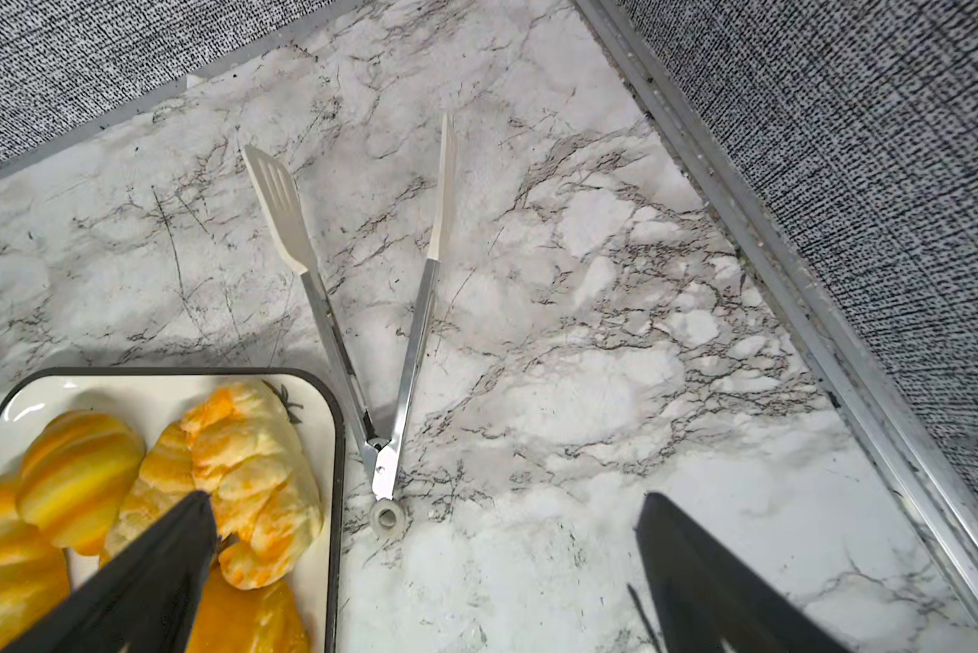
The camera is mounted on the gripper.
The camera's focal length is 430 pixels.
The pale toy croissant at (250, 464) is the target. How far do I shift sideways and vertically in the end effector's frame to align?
To center the pale toy croissant at (250, 464) on the tool axis, the gripper moves 10.5 centimeters to the left and 12.3 centimeters down.
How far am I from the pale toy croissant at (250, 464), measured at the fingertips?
The fingertips are 20.3 centimeters from the pale toy croissant at (250, 464).
